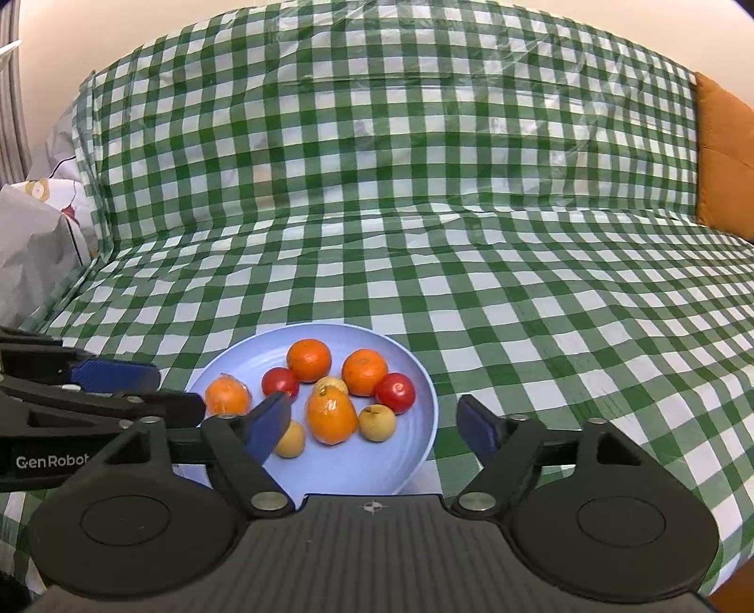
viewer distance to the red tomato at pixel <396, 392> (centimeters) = 25.1
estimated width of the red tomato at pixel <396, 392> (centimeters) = 2.9
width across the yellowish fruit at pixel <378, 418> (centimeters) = 2.6
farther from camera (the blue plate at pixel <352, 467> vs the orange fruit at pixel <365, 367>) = orange fruit
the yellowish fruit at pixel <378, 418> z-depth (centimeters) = 23.7
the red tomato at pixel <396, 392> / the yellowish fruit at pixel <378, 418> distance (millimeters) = 25
